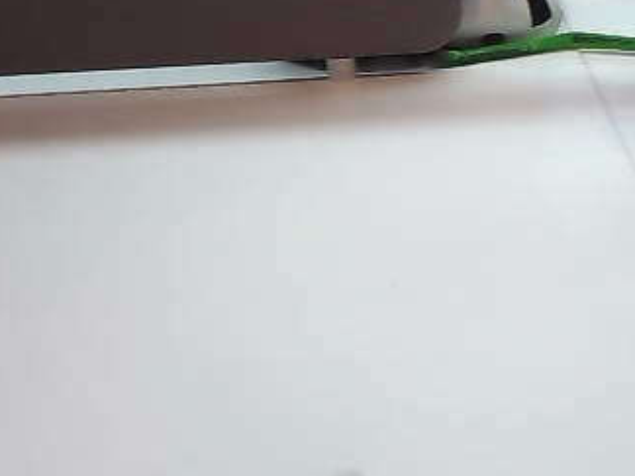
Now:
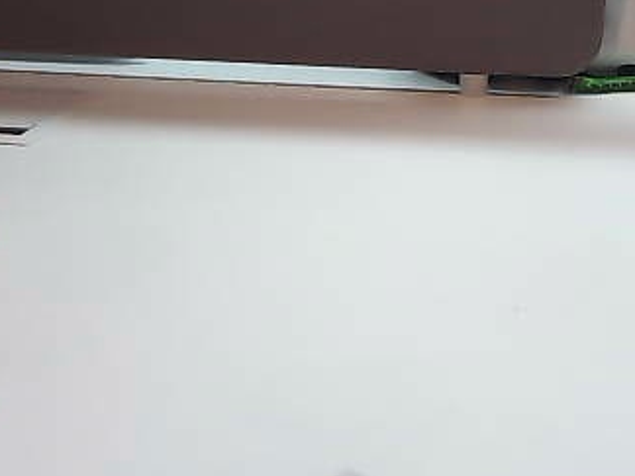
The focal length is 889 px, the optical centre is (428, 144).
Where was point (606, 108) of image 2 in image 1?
[473, 79]
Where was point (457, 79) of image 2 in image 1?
[325, 65]
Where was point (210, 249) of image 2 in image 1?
[76, 267]
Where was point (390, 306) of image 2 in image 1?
[269, 299]
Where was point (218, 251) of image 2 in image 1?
[85, 267]
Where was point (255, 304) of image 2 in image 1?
[127, 316]
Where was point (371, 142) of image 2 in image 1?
[240, 137]
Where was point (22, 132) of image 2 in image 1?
out of view
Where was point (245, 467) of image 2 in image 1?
out of view
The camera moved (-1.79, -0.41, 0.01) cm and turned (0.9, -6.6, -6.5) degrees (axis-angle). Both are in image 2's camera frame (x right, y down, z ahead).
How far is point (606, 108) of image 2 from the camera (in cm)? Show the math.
Match in image 1: (473, 79)
Lens distortion: small
Corrected for the turn = (473, 79) rotated by (-0.9, 6.6, 6.5) degrees = (583, 104)
Disparity in x = 583 - 606 = -23 px
Pixels from centre = 583 - 428 = 155 px
Depth = (focal length * move right - pixels from centre * move ahead) / disparity = (889 * (-1.79) - 155 * 0.01) / (-23) = (-1591.31 - 1.55) / (-23) = -1592.86 / (-23) = 69.3 cm
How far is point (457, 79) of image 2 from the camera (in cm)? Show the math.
Match in image 1: (325, 65)
Lens distortion: small
Corrected for the turn = (325, 65) rotated by (-0.9, 6.6, 6.5) degrees = (436, 74)
Disparity in x = 436 - 457 = -21 px
Pixels from centre = 436 - 428 = 8 px
Depth = (focal length * move right - pixels from centre * move ahead) / disparity = (889 * (-1.79) - 8 * 0.01) / (-21) = (-1591.31 - 0.08) / (-21) = -1591.39 / (-21) = 75.8 cm
